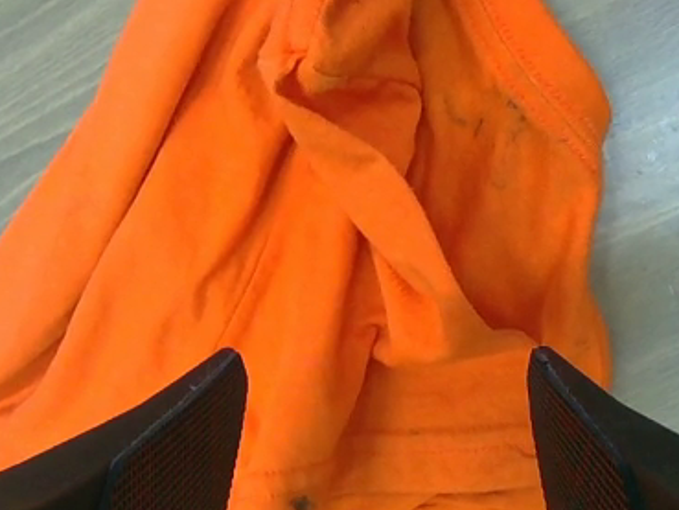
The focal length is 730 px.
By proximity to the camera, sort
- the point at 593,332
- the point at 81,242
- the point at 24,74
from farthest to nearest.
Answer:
the point at 24,74
the point at 81,242
the point at 593,332

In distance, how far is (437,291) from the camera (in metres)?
0.204

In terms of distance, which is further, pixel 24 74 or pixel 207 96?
pixel 24 74

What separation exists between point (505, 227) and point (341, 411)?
78mm

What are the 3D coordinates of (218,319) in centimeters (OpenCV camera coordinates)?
(-4.2, 2.3, 25.7)

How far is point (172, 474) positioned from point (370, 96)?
0.446 feet

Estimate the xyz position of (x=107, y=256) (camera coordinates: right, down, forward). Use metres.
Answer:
(-0.080, 0.001, 0.259)

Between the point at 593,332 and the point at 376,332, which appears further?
the point at 376,332

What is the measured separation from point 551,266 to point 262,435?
0.105 m

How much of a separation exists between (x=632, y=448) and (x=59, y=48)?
0.278 meters

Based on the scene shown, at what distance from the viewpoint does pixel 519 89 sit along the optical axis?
8.53 inches

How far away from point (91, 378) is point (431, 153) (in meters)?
0.148

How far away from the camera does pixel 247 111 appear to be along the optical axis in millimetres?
238

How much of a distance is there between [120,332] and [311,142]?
110 millimetres

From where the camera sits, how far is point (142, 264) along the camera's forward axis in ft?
0.839

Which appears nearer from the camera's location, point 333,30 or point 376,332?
point 333,30

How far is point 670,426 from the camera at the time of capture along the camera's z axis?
0.211m

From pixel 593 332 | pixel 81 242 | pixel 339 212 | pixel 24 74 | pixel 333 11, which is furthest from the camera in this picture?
pixel 24 74

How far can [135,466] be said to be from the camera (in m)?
0.095

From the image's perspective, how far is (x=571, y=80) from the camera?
0.211 meters

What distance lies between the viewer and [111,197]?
25.6cm

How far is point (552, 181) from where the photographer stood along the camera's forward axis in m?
0.216

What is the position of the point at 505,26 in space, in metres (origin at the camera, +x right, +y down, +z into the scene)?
(0.051, -0.070, 0.217)
